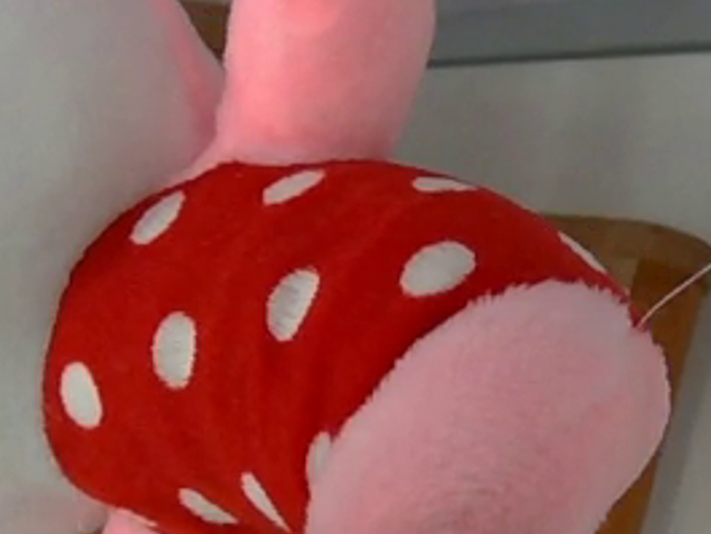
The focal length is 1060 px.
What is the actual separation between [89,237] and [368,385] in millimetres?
59

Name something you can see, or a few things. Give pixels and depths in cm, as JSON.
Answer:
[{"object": "pink stuffed toy", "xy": [229, 350], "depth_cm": 12.1}]

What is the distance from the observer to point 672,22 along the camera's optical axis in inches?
14.59

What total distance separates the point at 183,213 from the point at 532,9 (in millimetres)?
306

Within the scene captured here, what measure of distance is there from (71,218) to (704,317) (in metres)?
0.229

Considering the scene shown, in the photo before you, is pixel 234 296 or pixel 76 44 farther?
pixel 76 44

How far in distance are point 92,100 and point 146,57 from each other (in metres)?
0.010

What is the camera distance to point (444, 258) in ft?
0.364

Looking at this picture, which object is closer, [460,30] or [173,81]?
[173,81]

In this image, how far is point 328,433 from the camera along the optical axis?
4.18 inches

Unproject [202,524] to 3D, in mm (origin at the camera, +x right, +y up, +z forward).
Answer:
(-20, -33, 135)

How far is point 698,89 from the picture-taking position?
13.84 inches

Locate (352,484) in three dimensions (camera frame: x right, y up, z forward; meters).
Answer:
(0.000, -0.020, 0.097)

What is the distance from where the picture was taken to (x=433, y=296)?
4.24 inches

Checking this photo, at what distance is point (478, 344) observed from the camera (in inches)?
4.01

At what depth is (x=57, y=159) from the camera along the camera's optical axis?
14.5 centimetres

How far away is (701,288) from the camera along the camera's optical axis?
0.311 meters

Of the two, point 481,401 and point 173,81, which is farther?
point 173,81
